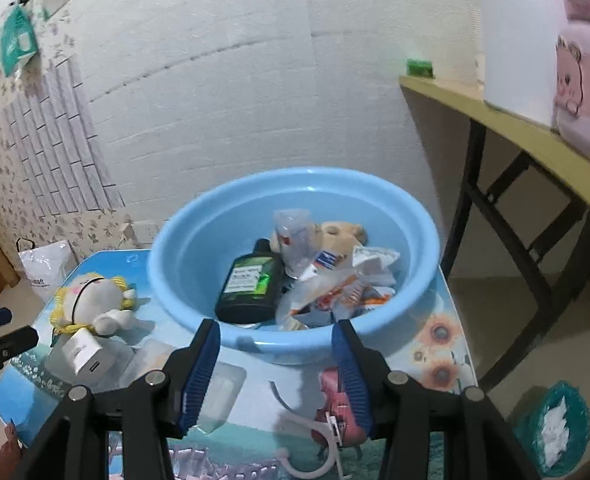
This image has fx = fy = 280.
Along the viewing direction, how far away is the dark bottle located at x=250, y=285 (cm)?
26.7cm
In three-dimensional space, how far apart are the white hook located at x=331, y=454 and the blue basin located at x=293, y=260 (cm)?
18.1cm
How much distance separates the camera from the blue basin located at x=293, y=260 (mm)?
272mm
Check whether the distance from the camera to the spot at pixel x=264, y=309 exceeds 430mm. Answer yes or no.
no
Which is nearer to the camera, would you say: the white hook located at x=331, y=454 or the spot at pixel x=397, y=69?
the white hook located at x=331, y=454
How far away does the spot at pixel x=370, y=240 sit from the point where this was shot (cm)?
29.6cm
